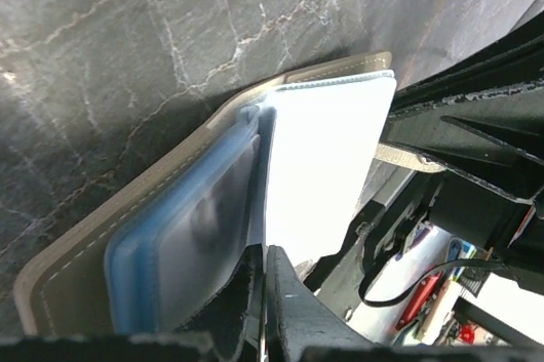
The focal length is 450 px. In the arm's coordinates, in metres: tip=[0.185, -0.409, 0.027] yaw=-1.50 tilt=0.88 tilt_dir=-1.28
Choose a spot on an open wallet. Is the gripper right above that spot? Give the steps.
Open wallet: at (65, 268)
Where the gripper would land: (242, 238)
Error right in the picture ~ -0.054 m
Error up in the picture ~ 0.028 m, after correcting for the viewing angle (in raw pixels, the point is below the landing spot)
Picture right, in the arm's axes = (cos(yaw), sin(yaw)) = (cos(-1.50), sin(-1.50)) = (0.071, -0.997)
Picture up, in the arm's axes = (-sin(yaw), cos(yaw)) = (0.997, 0.071)
Move = error right * picture right + error up * picture up = -0.054 * (0.071, -0.997) + 0.028 * (0.997, 0.071) = (0.024, 0.056) m
New position = tip + move = (0.185, -0.409) + (0.024, 0.056) = (0.209, -0.353) m
Distance to move = sqrt(0.024**2 + 0.056**2) = 0.061 m
Lined up (within 0.02 m)? 0.061 >= 0.02, so no
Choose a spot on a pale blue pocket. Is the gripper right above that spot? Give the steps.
Pale blue pocket: at (188, 227)
Where the gripper would land: (242, 238)
Error right in the picture ~ -0.029 m
Error up in the picture ~ 0.034 m
Picture right, in the arm's axes = (cos(yaw), sin(yaw)) = (cos(-1.50), sin(-1.50)) = (0.071, -0.997)
Picture up, in the arm's axes = (-sin(yaw), cos(yaw)) = (0.997, 0.071)
Move = error right * picture right + error up * picture up = -0.029 * (0.071, -0.997) + 0.034 * (0.997, 0.071) = (0.032, 0.031) m
New position = tip + move = (0.185, -0.409) + (0.032, 0.031) = (0.217, -0.378) m
Distance to move = sqrt(0.032**2 + 0.031**2) = 0.045 m
Lined up (within 0.02 m)? 0.045 >= 0.02, so no
